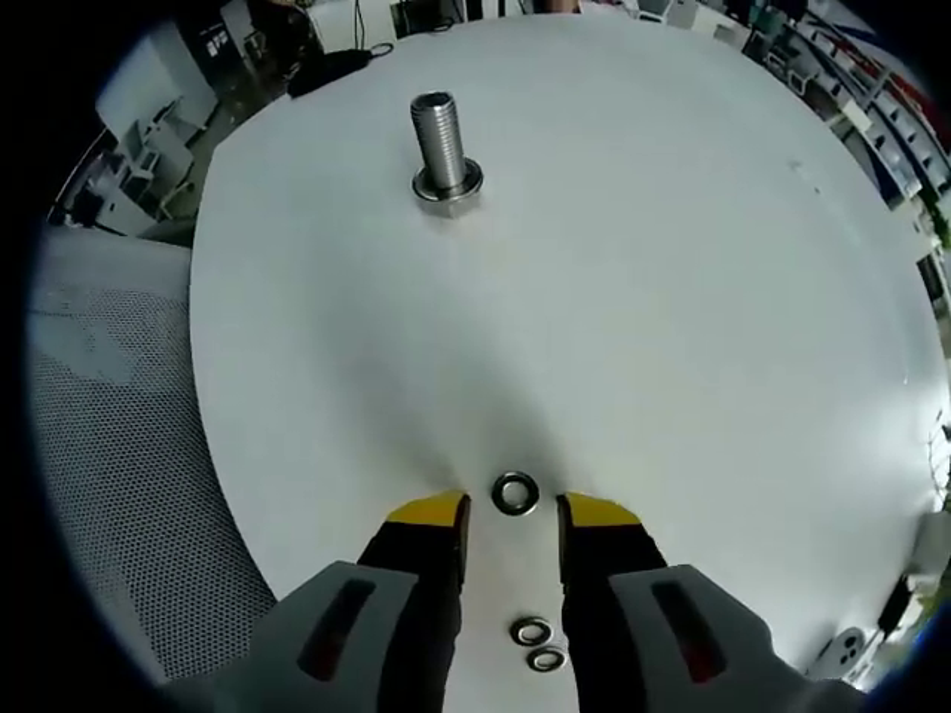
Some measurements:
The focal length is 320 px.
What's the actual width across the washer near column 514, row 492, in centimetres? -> 1.9
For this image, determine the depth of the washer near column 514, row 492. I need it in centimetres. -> 12.1
